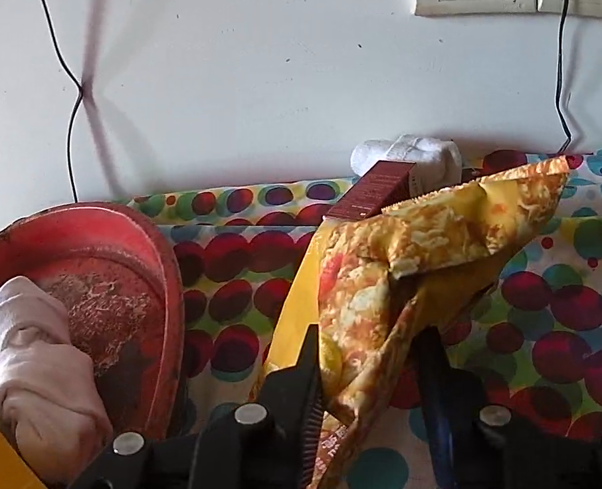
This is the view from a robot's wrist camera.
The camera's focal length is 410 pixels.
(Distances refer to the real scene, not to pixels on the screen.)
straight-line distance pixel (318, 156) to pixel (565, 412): 0.24 metres
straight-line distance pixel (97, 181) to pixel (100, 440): 0.26 metres
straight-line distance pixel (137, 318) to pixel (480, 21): 0.29 metres
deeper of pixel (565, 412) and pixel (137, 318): pixel (137, 318)
